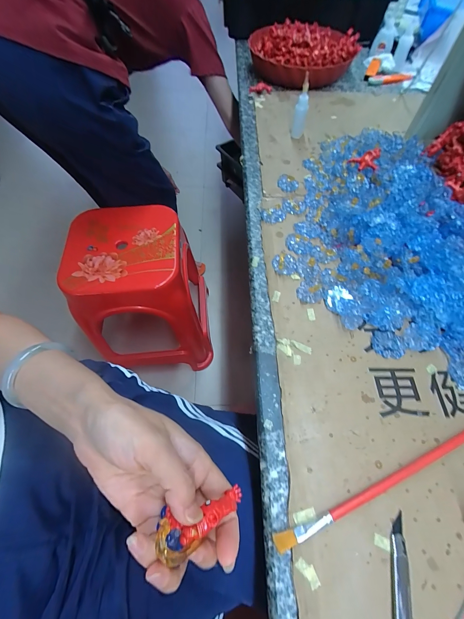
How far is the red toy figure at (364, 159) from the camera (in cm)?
40.6
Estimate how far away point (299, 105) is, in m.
0.447
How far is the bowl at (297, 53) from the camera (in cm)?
60.1
